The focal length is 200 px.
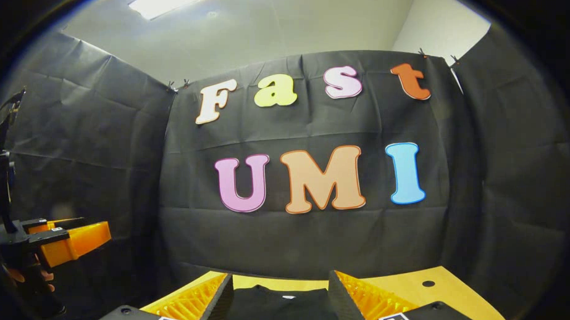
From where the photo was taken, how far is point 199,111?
1.150 metres

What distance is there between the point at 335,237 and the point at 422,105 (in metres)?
0.855

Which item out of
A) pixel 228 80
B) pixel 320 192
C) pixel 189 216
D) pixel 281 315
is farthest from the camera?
pixel 228 80

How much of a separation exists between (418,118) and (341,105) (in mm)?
381

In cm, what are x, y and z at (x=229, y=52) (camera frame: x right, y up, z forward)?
(-36.1, 88.7, 121.1)

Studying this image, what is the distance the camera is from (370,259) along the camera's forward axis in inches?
27.96

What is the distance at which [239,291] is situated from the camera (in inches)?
22.48

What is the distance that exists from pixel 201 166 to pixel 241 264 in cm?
62.3

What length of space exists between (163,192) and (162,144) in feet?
1.162

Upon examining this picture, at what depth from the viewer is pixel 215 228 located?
0.936m

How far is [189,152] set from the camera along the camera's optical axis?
109.1 centimetres

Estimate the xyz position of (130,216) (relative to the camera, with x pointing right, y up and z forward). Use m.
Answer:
(-0.863, -0.305, 0.853)

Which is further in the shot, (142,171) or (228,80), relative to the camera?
(228,80)

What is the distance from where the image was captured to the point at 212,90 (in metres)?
1.141

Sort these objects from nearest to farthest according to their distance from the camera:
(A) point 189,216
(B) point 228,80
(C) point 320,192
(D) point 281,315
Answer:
(D) point 281,315 → (C) point 320,192 → (A) point 189,216 → (B) point 228,80

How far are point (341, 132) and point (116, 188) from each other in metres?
1.185

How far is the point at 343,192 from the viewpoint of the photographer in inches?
32.24

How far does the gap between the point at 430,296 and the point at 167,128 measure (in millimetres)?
1672

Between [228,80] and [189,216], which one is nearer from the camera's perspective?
[189,216]

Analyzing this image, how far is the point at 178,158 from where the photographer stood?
3.631 ft

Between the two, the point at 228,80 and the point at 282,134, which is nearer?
the point at 282,134

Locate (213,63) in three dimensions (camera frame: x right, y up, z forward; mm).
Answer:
(-482, 819, 1250)

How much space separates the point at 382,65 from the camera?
3.099 ft
